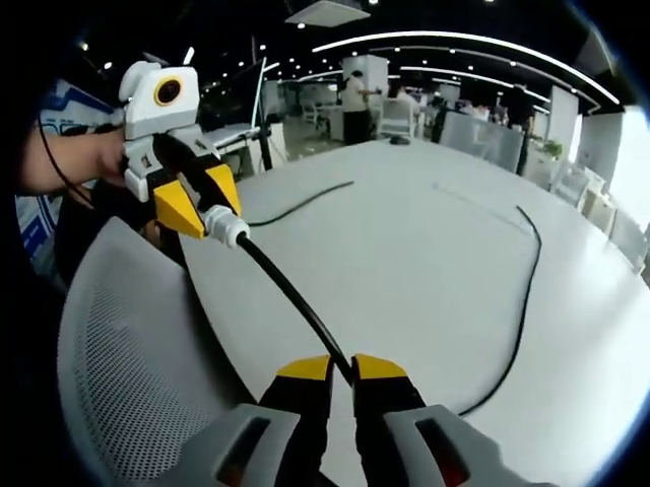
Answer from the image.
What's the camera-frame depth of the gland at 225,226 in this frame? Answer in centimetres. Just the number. 11.1
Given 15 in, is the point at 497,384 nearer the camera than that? yep
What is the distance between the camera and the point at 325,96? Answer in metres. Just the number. 4.147
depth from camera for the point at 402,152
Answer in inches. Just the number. 31.1
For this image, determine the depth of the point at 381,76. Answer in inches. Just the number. 134.0
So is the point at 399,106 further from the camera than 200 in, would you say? nope
